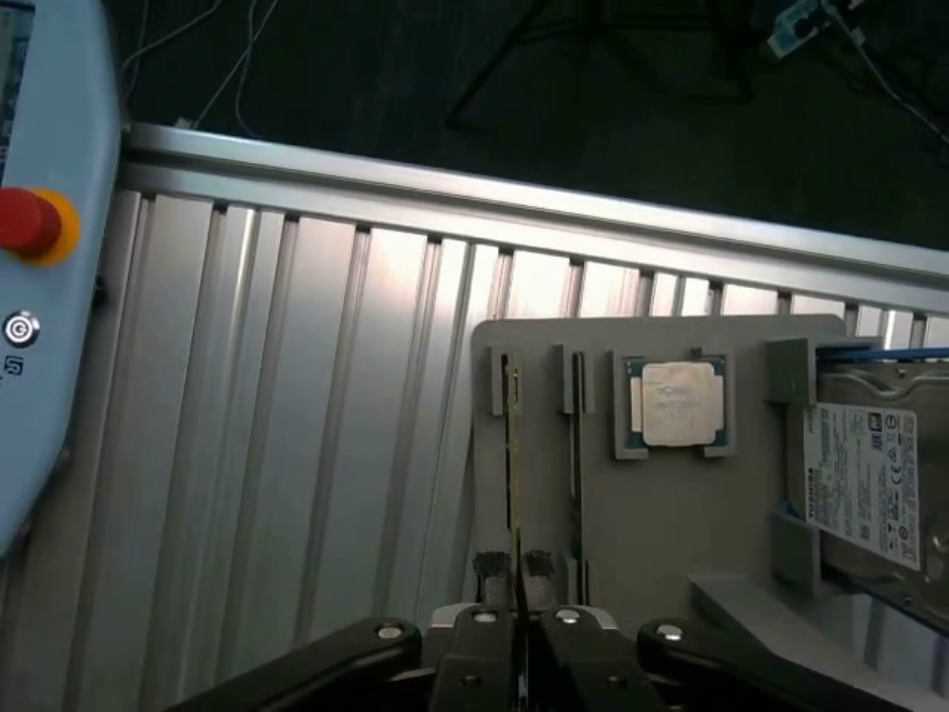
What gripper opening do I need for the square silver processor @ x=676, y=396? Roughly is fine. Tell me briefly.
Around 48 mm across.
